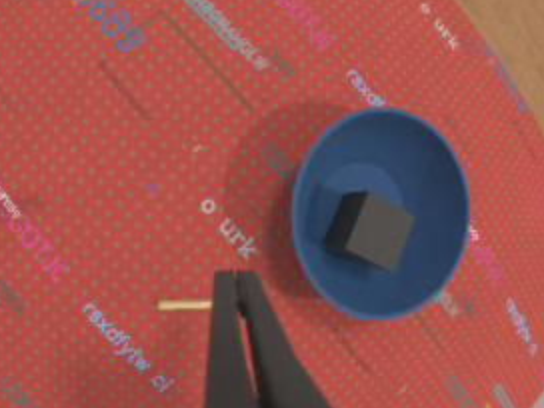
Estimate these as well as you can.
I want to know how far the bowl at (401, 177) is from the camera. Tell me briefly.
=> Somewhere near 268 mm.
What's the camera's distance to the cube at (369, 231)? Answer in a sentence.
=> It's 226 mm away.
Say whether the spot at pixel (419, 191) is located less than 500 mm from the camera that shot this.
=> yes
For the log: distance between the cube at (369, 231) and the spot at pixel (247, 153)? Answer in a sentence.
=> My estimate is 85 mm.
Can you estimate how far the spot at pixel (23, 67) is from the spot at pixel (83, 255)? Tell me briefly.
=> approx 122 mm
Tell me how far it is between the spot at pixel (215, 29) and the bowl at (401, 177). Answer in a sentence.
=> That's roughly 152 mm.
